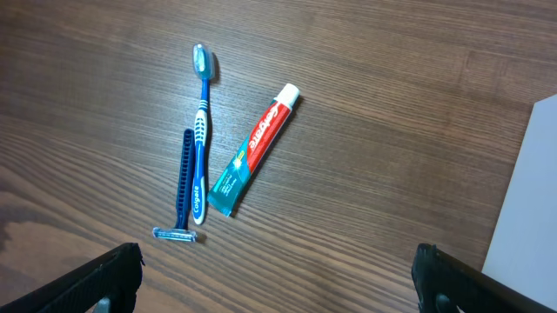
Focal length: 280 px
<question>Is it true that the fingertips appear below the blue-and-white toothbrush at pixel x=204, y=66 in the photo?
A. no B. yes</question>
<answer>B. yes</answer>
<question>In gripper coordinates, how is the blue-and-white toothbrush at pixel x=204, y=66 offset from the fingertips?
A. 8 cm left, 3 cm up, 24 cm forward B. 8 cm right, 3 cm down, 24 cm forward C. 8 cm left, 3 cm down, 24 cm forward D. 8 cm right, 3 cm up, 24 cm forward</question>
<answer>A. 8 cm left, 3 cm up, 24 cm forward</answer>
